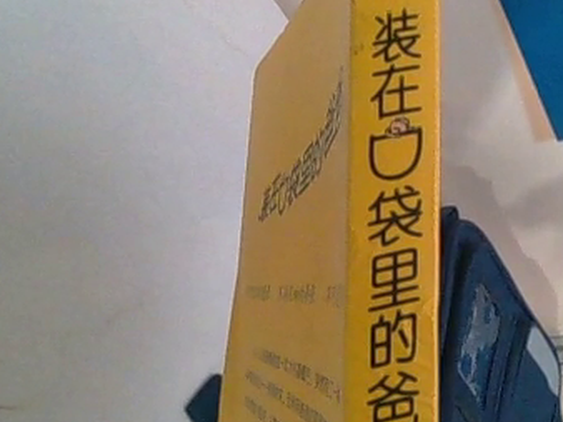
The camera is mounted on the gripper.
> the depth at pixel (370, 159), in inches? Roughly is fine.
Depth: 3 inches.
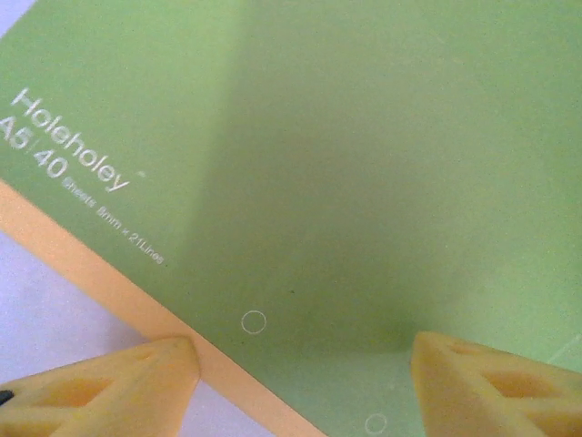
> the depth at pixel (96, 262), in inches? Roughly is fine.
Depth: 3 inches.
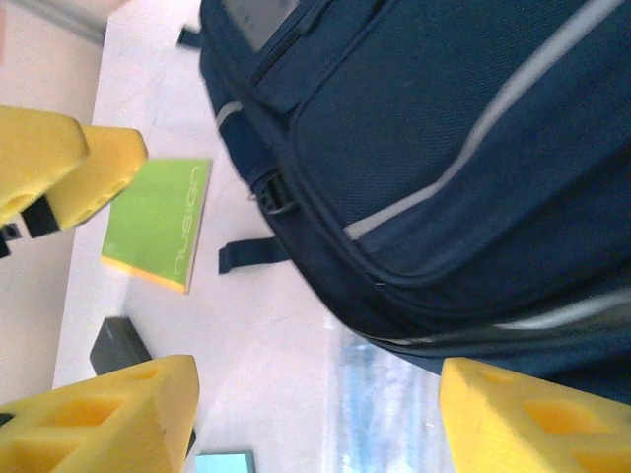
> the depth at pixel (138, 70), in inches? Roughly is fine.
Depth: 22 inches.
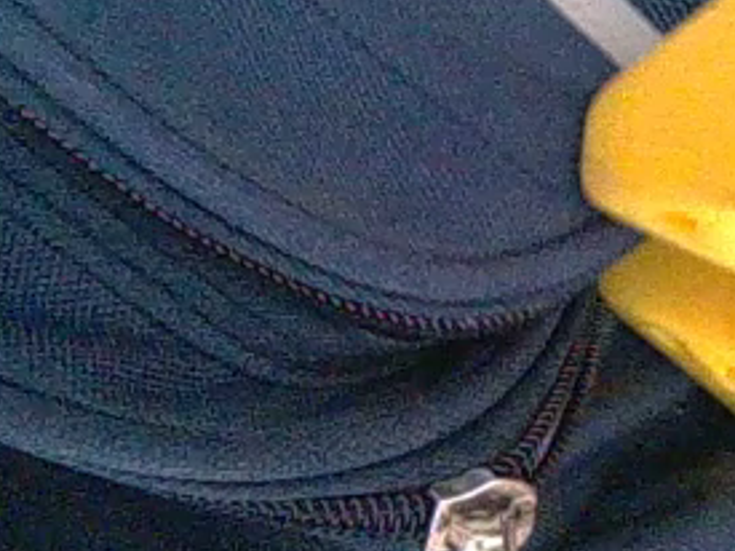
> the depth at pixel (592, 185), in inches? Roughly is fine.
Depth: 5 inches.
